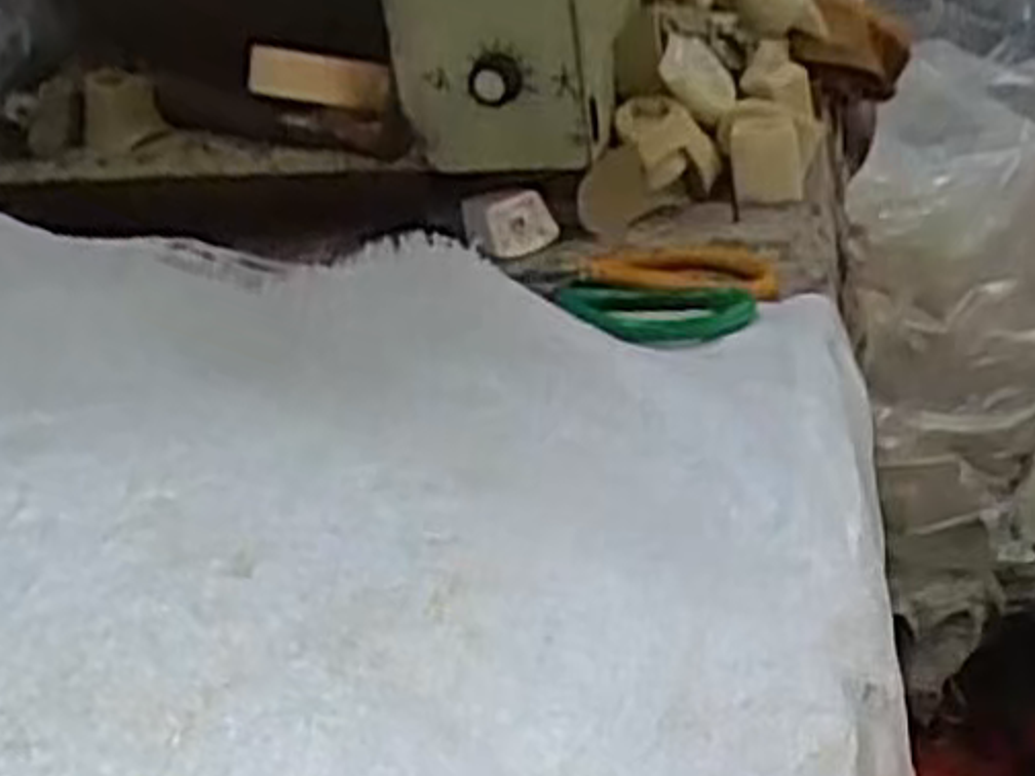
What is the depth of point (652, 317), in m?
0.66
